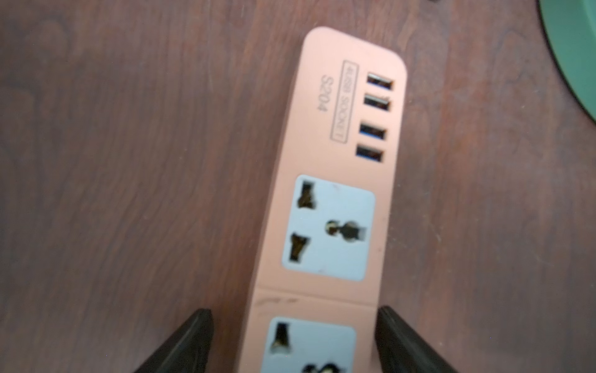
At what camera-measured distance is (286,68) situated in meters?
0.113

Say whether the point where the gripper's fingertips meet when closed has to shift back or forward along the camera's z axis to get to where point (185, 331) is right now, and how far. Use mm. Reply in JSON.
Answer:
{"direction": "back", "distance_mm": 22}

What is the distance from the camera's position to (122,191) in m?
0.095

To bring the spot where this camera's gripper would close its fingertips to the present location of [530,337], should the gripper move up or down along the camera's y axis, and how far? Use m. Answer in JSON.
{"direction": "down", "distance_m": 0.035}

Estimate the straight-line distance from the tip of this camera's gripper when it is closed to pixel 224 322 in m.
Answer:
0.035

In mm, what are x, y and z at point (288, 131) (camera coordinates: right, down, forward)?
(-2, -22, 84)

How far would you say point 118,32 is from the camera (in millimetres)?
99

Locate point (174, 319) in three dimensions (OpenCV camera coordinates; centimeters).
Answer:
(-5.5, 5.5, 9.5)

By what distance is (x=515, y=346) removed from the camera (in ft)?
0.413

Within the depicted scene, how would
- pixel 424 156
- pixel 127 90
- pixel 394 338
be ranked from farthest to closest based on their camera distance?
pixel 424 156 > pixel 127 90 > pixel 394 338

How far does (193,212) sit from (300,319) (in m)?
0.065

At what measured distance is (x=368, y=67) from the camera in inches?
3.66

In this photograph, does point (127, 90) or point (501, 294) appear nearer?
point (127, 90)

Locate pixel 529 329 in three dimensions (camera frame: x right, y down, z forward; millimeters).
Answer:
(145, 80, 128)

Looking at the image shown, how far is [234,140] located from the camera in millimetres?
106

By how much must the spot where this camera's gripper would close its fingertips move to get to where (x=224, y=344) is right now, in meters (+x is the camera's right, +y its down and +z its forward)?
(-0.033, 0.018, 0.003)

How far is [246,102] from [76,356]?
0.129 m

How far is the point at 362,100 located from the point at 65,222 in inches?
5.43

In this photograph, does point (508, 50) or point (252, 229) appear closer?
point (252, 229)

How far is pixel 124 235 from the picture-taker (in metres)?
0.094

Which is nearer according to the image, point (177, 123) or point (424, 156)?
point (177, 123)

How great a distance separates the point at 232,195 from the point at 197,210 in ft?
0.058

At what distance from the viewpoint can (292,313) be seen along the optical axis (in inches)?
3.05

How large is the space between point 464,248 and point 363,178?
91 millimetres

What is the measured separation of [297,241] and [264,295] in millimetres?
22

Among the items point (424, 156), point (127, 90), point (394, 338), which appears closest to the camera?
point (394, 338)

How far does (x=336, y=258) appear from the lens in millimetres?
82
